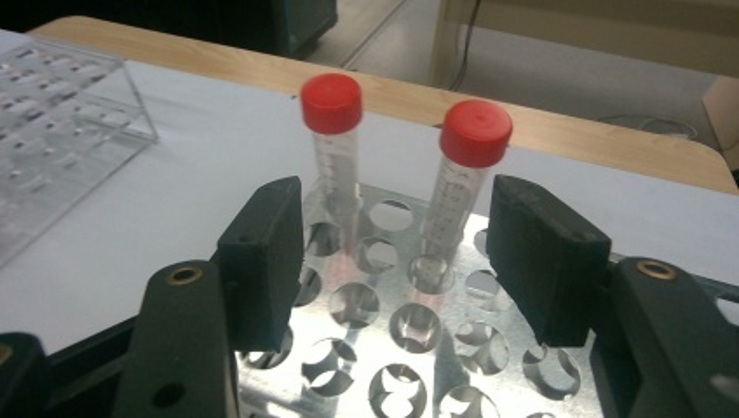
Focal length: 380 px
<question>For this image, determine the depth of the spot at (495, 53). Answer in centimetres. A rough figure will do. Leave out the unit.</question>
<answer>198</answer>
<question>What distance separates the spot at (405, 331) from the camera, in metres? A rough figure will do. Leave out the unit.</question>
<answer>0.13</answer>
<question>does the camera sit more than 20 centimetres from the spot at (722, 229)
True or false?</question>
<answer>true</answer>
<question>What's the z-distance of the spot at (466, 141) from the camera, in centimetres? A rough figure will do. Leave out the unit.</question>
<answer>11</answer>
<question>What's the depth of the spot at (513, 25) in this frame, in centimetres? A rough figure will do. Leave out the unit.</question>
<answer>130</answer>
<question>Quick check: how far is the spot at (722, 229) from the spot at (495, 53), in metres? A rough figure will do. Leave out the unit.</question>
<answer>1.95</answer>
